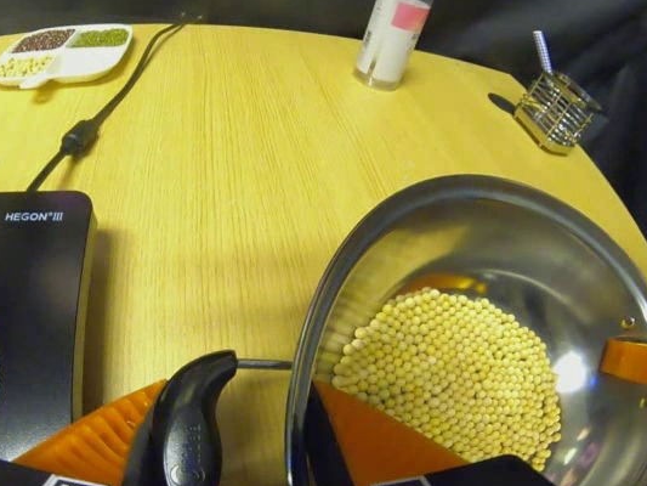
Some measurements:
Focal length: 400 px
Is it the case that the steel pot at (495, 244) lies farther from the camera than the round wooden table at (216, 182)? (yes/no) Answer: No.
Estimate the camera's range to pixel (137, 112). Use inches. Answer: Approximately 11.6 in.
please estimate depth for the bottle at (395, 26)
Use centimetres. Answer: Approximately 35.4 cm.
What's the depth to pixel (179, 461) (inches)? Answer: Approximately 3.3 in.
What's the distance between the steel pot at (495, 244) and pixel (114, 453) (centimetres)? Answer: Approximately 21.9 cm.
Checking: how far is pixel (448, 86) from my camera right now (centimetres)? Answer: Approximately 48.5 cm.
